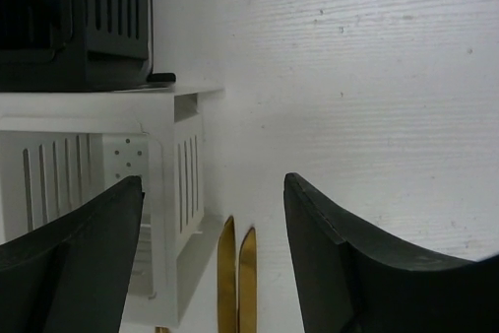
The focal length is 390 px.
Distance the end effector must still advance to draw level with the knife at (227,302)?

1.4 cm

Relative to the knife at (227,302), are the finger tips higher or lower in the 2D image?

higher

